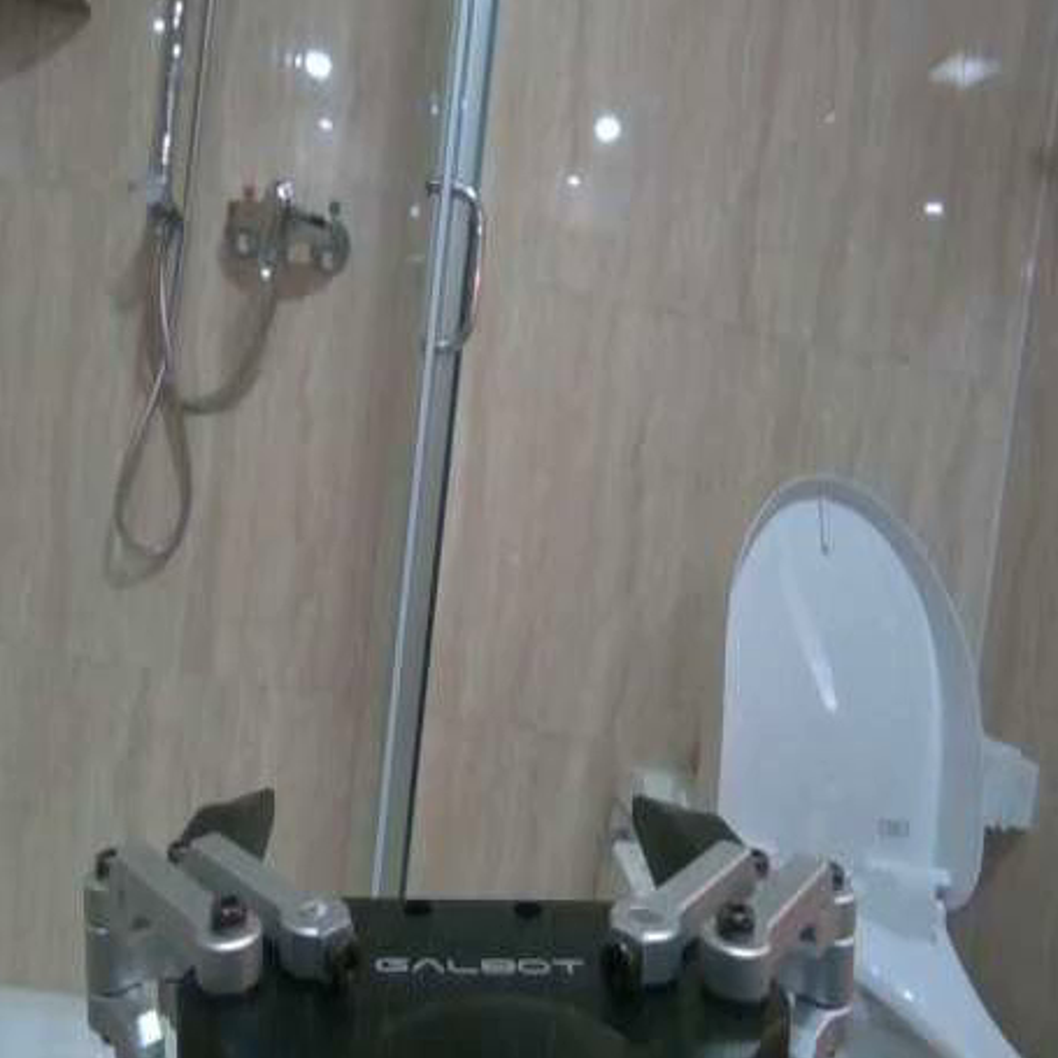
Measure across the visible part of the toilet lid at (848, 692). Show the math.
Real size ≈ 37.3 cm
Edges: (726, 692), (975, 692)
Size in the image = 975 − 726 = 249 px
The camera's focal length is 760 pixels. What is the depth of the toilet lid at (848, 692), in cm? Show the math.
Depth = focal length × real size / size in the image = 760 × 37.3 / 249 = 113.8 cm
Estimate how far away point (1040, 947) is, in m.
1.268
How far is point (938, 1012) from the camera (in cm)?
101.0
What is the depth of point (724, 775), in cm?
107.0
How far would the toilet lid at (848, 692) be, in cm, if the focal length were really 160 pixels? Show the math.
Depth = focal length × real size / size in the image = 160 × 37.3 / 249 = 24.0 cm
